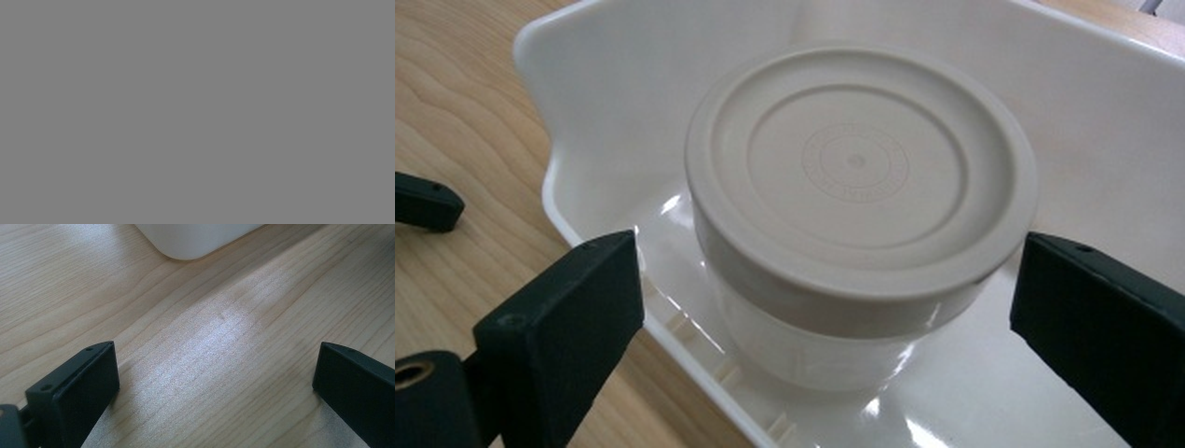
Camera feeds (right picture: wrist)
**Question:** What's the depth to the spot at x=468, y=264 in cm? Round it.
**Answer:** The depth is 17 centimetres.

**Question:** What depth does the camera see the spot at x=574, y=138 at in cm? Round it.
**Answer:** Its depth is about 14 centimetres.

**Question:** How far away from the viewer does the spot at x=1148, y=88 sit in cm? Round it.
**Answer:** That's 12 centimetres.

**Question:** From the camera's point of view, which is nearer: the spot at x=1001, y=383 or the spot at x=1120, y=27?
**Answer:** The spot at x=1001, y=383 is closer to the camera.

**Question:** Find the distance between the spot at x=733, y=333 and the camera. Give it in cm. Round it.
**Answer:** It's roughly 15 centimetres from the lens.

